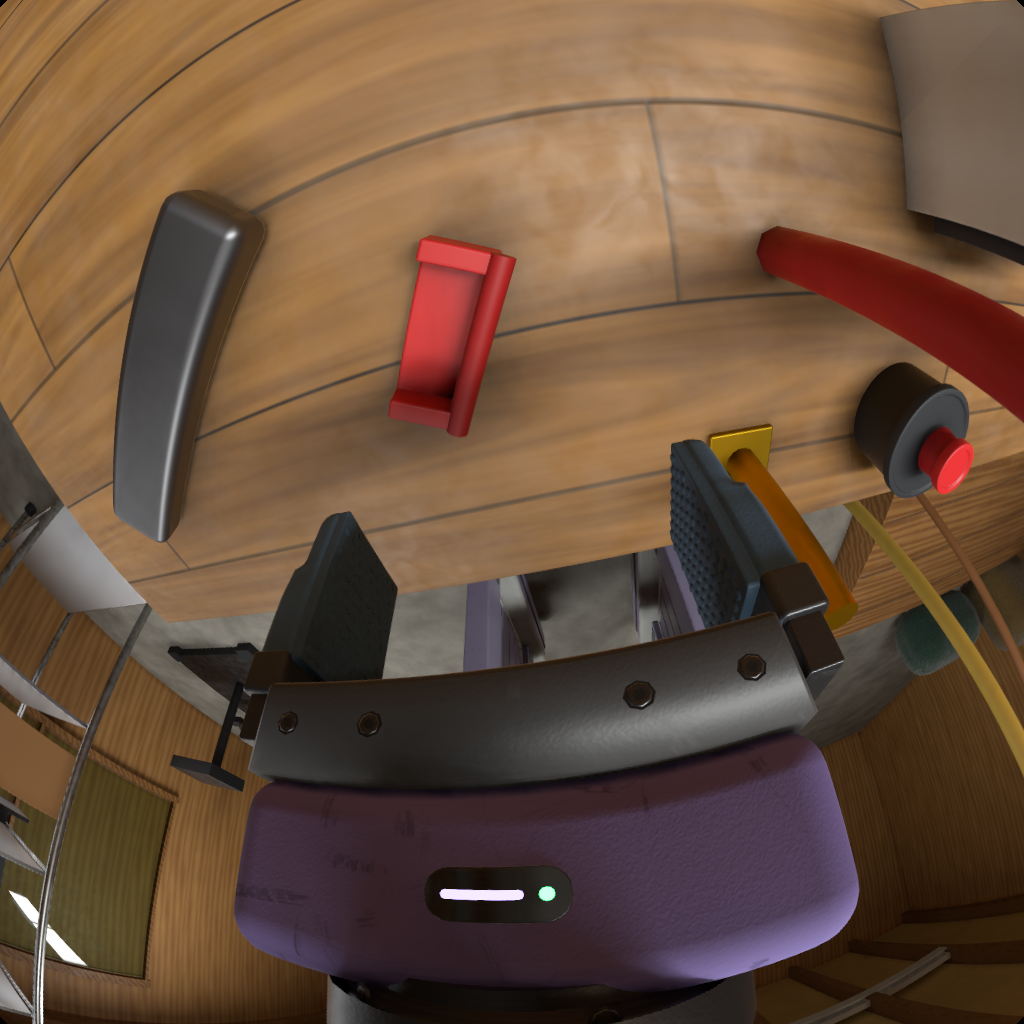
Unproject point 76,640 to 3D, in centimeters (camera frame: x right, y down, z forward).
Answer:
(-282.3, 83.3, 169.9)

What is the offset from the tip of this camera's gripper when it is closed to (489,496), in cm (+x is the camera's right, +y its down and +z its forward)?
(-1.9, -1.6, 20.1)

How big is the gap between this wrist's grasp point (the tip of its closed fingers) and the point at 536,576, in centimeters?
145.0

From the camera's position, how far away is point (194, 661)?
6.464 ft

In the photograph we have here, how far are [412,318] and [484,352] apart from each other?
2.01 inches

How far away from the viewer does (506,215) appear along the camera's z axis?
203mm

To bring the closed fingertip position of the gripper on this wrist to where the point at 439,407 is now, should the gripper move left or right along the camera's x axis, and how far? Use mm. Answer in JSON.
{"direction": "left", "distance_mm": 45}

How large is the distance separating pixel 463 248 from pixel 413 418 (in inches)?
4.15

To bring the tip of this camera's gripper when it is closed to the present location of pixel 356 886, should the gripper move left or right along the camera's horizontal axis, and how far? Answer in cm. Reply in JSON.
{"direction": "left", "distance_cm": 2.3}

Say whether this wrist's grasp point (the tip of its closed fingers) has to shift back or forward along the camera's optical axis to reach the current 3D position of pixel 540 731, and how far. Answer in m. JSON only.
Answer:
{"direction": "back", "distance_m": 0.074}

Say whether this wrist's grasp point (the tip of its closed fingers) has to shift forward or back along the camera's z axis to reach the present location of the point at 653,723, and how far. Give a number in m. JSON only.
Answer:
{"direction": "back", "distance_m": 0.078}

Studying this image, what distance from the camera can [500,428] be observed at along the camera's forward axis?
0.965 ft

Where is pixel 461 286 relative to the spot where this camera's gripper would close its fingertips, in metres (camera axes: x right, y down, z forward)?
(-0.030, -0.131, 0.090)

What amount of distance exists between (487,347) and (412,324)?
0.051m

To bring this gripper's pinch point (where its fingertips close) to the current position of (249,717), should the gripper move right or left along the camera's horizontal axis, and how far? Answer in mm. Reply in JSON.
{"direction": "left", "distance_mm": 59}

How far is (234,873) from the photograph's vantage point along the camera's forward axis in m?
2.182

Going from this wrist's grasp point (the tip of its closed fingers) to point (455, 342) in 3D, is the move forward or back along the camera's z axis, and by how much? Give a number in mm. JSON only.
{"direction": "forward", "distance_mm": 112}

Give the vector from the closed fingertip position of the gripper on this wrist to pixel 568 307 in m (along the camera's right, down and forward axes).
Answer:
(0.032, -0.127, 0.109)

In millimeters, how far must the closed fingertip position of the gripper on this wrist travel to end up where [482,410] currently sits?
171

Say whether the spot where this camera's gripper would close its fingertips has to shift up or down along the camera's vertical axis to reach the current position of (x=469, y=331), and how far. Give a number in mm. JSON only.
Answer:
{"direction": "up", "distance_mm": 102}
